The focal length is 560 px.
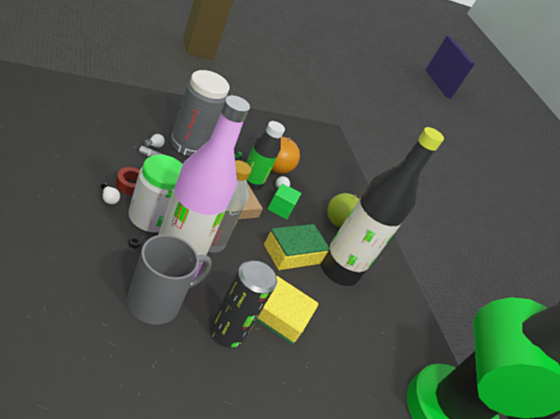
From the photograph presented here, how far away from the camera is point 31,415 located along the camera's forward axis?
60.3 cm

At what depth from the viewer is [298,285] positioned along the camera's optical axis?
2.995 feet

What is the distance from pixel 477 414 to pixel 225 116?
0.52 meters

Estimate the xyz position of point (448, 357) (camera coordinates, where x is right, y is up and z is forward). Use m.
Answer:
(0.278, -0.245, 0.925)

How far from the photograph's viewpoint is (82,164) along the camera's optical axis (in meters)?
0.92

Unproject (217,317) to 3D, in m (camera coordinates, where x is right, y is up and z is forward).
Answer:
(-0.085, -0.147, 0.753)

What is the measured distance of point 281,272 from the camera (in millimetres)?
919

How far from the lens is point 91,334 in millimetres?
703

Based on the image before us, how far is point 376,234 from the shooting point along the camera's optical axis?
2.869ft

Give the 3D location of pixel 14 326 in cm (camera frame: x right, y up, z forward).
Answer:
(-33.0, -14.5, 67.1)

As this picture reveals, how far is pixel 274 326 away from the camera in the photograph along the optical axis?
0.81 m

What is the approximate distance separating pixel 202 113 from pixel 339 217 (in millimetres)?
311

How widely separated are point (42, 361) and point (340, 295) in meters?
0.48

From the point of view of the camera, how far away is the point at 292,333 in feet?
2.64

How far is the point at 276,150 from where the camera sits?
1.00 meters

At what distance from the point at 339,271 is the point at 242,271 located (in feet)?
0.92

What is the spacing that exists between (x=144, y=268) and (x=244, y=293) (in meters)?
0.13
